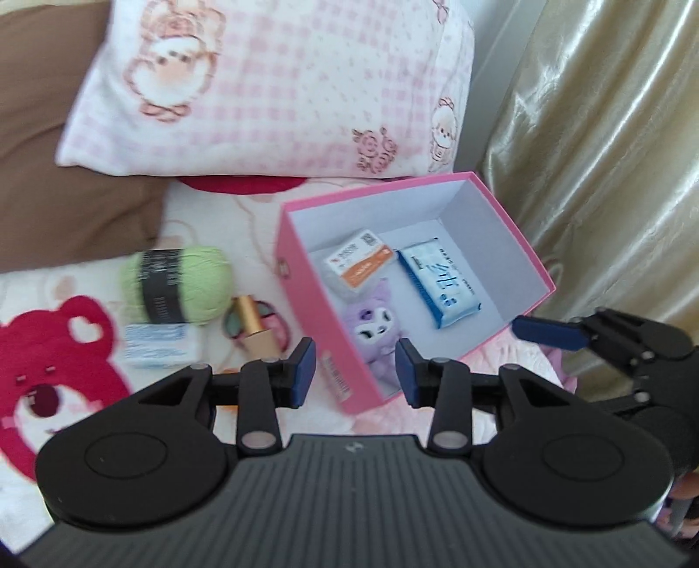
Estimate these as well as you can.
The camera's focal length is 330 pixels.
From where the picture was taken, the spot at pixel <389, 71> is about 43.1 centimeters away.
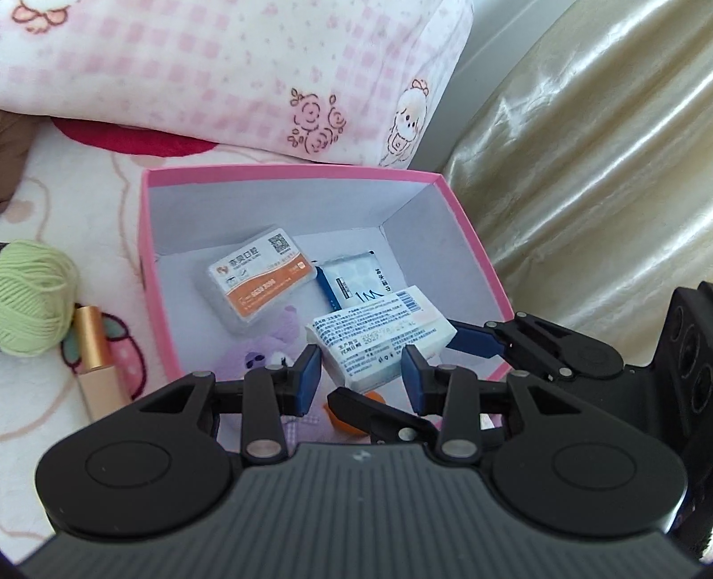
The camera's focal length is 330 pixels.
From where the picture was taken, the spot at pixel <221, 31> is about 21.6 centimeters away.
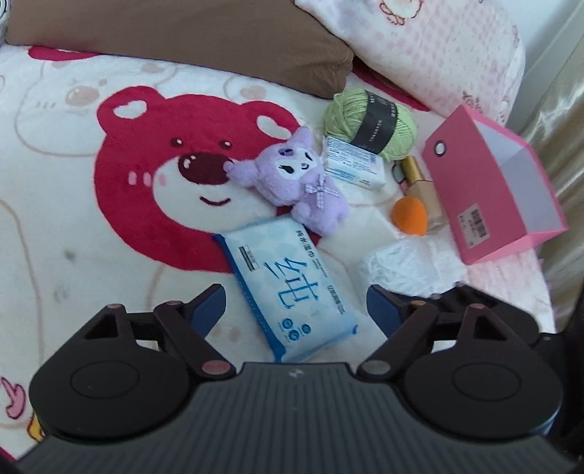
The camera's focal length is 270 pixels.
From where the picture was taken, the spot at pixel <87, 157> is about 20.3 centimeters away.
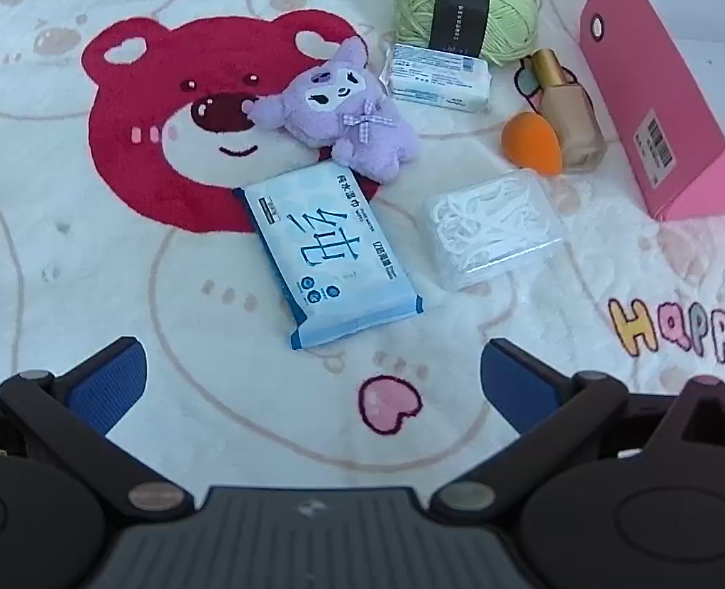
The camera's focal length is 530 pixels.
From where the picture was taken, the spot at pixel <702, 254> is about 36.0 centimeters away.
